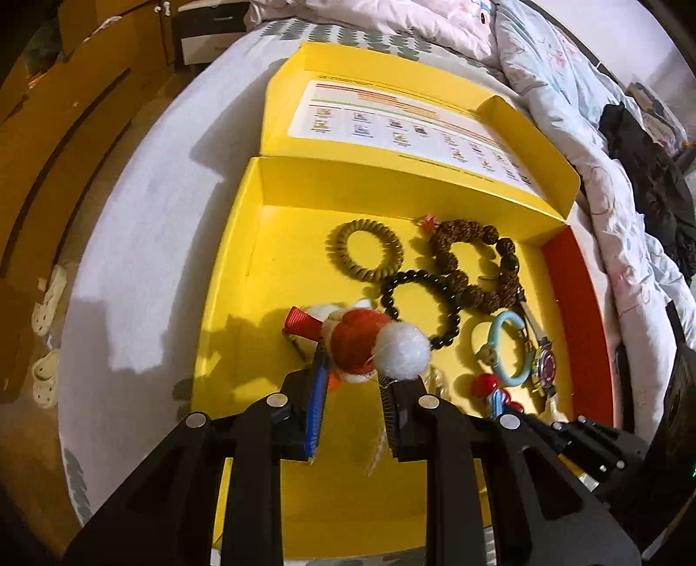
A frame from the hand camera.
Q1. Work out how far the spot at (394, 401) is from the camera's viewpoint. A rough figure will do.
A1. 0.08 m

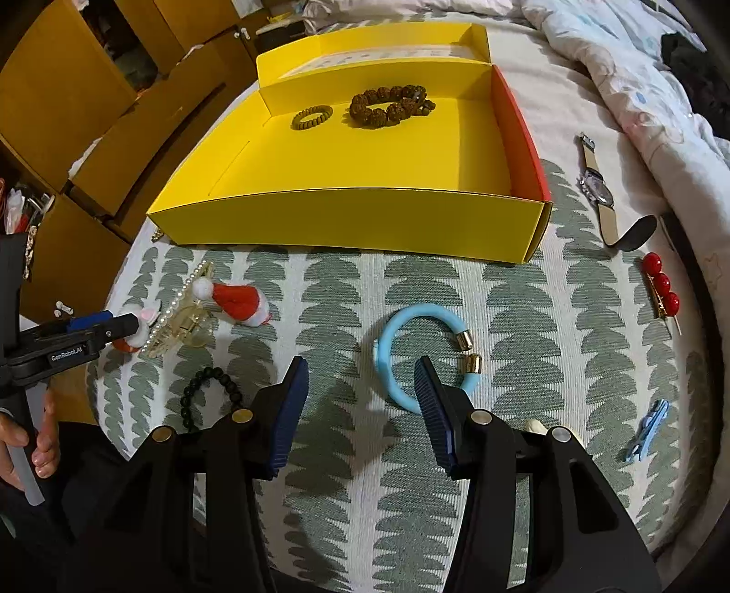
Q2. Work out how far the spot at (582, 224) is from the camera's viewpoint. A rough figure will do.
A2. 0.16 m

